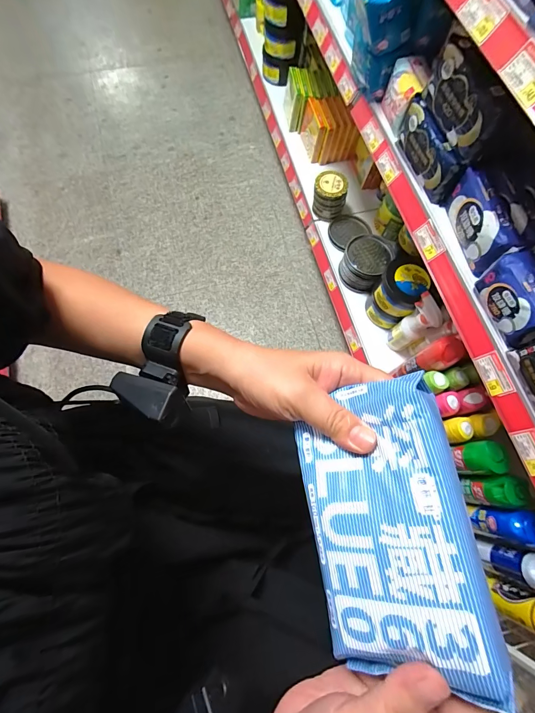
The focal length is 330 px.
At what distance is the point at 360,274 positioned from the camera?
974 mm

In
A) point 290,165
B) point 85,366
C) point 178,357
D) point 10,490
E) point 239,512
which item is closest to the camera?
point 10,490

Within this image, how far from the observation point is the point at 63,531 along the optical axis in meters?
0.166

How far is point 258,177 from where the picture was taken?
4.272ft

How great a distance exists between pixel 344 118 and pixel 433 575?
131.2 centimetres

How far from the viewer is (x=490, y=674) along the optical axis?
0.516 feet

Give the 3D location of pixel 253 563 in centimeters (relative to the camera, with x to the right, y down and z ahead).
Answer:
(-1.7, 26.6, 42.7)

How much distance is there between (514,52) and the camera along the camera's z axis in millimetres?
417

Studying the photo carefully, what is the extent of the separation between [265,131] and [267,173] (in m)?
0.238

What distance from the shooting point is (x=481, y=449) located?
0.655m

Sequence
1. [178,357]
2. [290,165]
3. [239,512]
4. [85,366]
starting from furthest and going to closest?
[290,165], [85,366], [239,512], [178,357]

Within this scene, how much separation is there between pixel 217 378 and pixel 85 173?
4.548ft

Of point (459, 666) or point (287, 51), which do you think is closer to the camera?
point (459, 666)

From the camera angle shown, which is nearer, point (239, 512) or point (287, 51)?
point (239, 512)

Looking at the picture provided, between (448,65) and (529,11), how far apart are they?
0.147 metres

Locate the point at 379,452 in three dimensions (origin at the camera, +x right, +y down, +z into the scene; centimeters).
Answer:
(6.9, 5.9, 20.4)

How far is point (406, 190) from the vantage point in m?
0.711

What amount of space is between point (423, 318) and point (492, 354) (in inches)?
10.53

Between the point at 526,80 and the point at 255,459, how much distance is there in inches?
22.87

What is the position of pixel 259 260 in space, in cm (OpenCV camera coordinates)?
(-2.7, -34.1, 118.9)

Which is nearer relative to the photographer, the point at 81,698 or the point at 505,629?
the point at 81,698

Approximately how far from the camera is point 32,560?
15.5 cm

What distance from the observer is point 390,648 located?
18.1 centimetres
